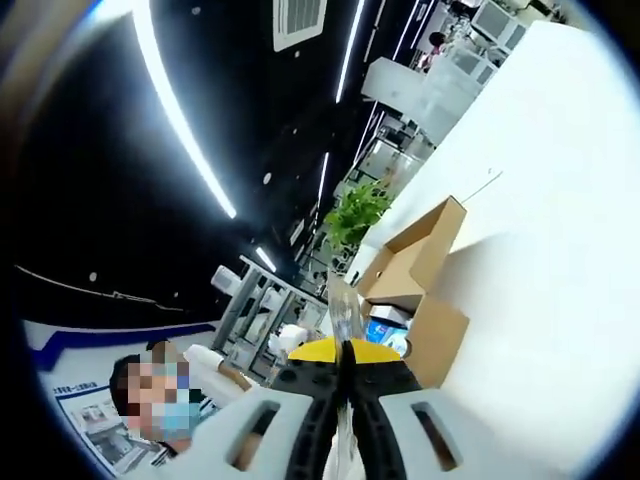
Please give distance of the box seen at (401, 275) from the potted plant seen at (365, 202).
A) 21.1 inches B) 12.9 inches

A

I'm trying to figure out if the box seen at (401, 275) or the potted plant seen at (365, 202) is closer to the camera. Which?
A) the potted plant B) the box

B

Tell me the width of the potted plant seen at (365, 202) in the real world.
A) 6.9 inches B) 11.9 inches C) 4.0 inches

A

Estimate the actual length of the potted plant seen at (365, 202).
A) 9.2 inches B) 22.8 inches C) 14.5 inches D) 35.7 inches

C

